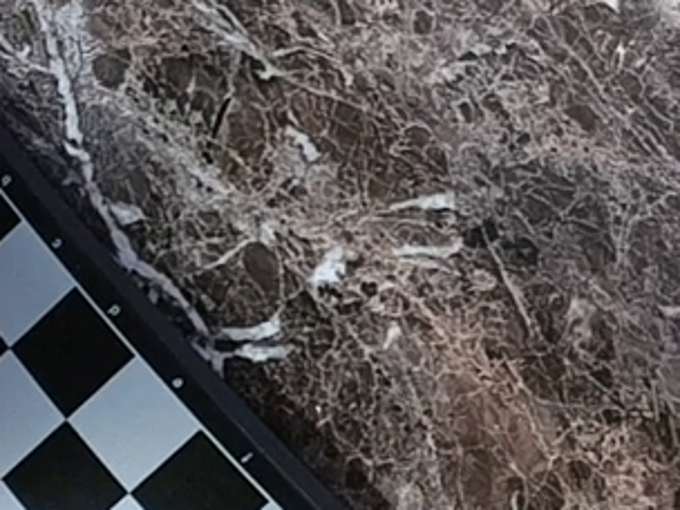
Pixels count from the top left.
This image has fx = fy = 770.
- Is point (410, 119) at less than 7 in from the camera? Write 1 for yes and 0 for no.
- 0
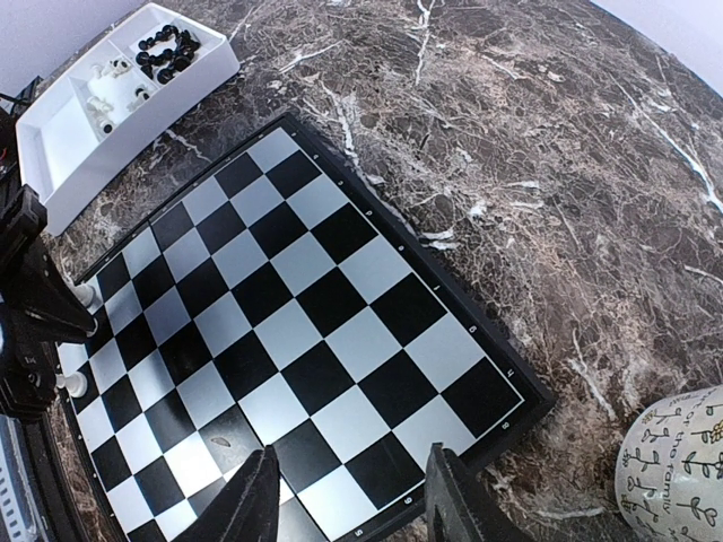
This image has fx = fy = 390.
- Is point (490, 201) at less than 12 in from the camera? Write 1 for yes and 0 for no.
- 1
